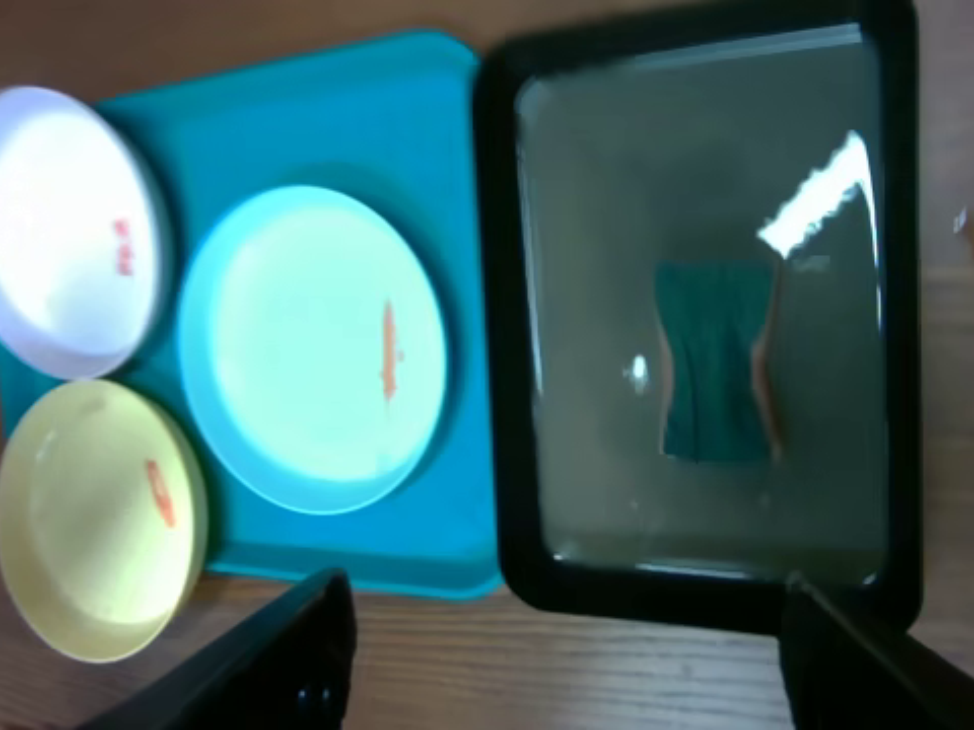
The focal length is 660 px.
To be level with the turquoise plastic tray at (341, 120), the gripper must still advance 32.5 centimetres.
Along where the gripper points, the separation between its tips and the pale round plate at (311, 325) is 29.1 centimetres.
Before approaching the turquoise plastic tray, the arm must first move 12.9 centimetres to the left and 4.2 centimetres up.
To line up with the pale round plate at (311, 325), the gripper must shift left.
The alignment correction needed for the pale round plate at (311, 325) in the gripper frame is 15.2 centimetres to the left and 7.1 centimetres down.
